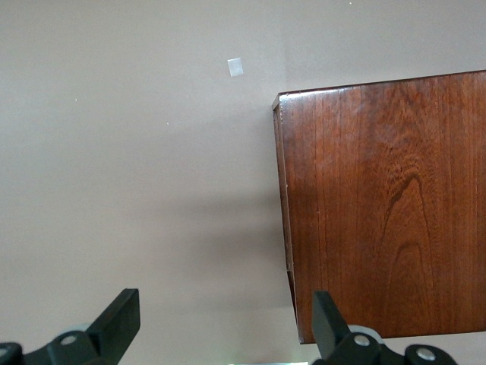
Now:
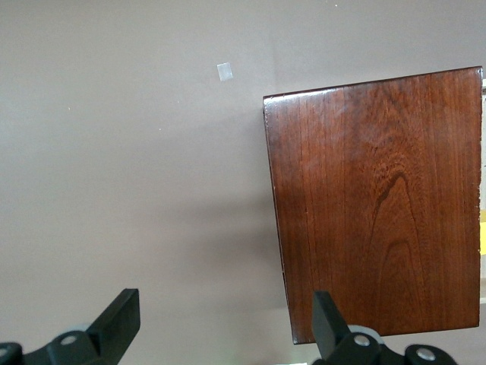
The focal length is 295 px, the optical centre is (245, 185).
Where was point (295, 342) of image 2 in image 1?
[301, 342]
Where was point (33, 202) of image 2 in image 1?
[37, 194]
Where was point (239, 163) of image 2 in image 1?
[247, 160]
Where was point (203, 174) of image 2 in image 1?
[210, 170]
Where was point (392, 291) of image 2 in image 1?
[401, 293]
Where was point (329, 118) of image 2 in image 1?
[345, 117]
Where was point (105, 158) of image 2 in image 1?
[111, 151]
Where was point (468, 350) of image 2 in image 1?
[469, 353]
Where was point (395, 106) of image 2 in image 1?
[412, 107]
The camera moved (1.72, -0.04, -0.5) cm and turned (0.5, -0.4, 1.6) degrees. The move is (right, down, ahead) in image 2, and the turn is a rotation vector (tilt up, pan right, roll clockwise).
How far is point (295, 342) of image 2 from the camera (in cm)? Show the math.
In image 1: (301, 342)
Lens distortion: small
With the camera's turn undone = (301, 342) rotated by (-0.5, 0.4, -1.6) degrees = (308, 344)
Shift in x = 308 - 295 = 13 px
Pixels from centre = 308 - 245 = 63 px
Depth = (focal length * move right - pixels from centre * move ahead) / shift = (295 * 1.72 - 63 * (-0.5)) / 13 = (507.4 - (-31.5)) / 13 = 538.9 / 13 = 41.5 cm
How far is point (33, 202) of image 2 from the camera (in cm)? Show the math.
In image 1: (37, 194)
Lens distortion: small
With the camera's turn undone = (37, 194) rotated by (-0.5, 0.4, -1.6) degrees = (40, 202)
Shift in x = 40 - 33 = 7 px, too small to triangulate
Depth by eye ≈ 61.2 cm
